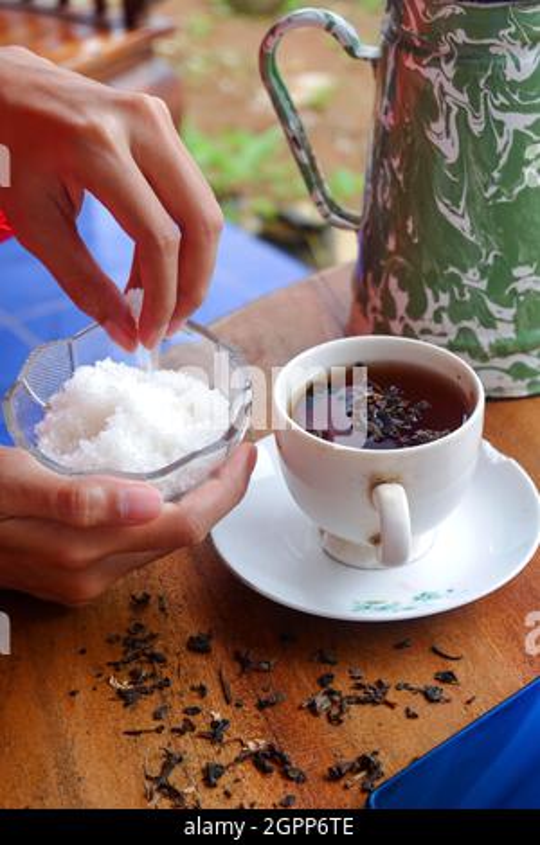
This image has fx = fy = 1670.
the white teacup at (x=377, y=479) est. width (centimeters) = 8.0
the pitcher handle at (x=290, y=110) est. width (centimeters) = 5.6
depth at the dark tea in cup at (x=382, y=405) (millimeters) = 718
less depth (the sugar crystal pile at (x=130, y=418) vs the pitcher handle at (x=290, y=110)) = sugar crystal pile
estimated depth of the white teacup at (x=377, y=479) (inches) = 26.3
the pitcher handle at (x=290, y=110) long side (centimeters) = 10.5
